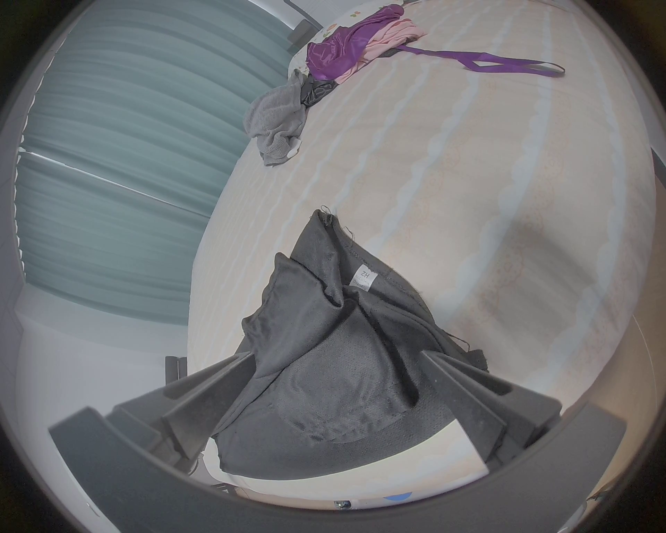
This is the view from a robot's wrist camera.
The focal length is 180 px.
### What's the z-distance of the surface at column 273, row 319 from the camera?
21.8 centimetres.

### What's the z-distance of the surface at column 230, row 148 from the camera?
113.4 centimetres.

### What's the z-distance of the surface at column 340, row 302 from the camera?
14.4 centimetres.

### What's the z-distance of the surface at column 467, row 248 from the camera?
10.2 centimetres.

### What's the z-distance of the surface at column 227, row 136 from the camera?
106.5 centimetres.

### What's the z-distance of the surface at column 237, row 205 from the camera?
55.3 centimetres.

